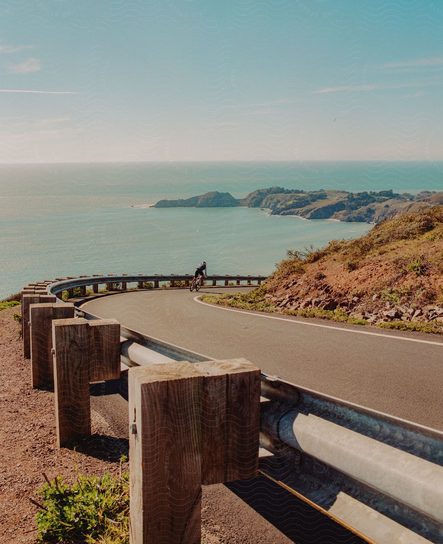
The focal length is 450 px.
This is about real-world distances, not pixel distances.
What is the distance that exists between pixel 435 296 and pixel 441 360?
4.09 metres

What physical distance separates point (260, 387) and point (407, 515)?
834 millimetres

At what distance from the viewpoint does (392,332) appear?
9380 millimetres

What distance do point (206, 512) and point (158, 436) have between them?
4.46ft

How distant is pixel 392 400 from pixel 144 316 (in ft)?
28.8

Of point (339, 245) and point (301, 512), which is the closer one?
point (301, 512)

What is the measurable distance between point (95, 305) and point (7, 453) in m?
12.6

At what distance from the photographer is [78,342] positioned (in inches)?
148

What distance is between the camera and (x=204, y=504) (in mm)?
3062

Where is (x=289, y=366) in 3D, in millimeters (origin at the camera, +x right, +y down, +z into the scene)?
(1054, 1460, 6964)

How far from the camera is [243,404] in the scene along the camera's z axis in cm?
217

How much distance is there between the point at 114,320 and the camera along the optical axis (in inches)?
157

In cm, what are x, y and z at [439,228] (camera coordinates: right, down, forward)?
(739, -148, 1516)

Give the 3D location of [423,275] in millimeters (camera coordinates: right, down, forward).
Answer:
(5260, 104, 11663)

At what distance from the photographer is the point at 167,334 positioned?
9928mm

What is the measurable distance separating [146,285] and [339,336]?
1955 centimetres

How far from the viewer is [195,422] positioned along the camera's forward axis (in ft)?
6.65

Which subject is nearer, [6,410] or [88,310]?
[6,410]

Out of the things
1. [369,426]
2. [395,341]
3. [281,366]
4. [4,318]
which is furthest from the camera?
[4,318]

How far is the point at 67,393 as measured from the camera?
3813mm

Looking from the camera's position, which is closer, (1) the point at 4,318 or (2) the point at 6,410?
(2) the point at 6,410

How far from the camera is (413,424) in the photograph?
70.3 inches

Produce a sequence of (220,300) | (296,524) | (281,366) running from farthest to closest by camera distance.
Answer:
(220,300)
(281,366)
(296,524)
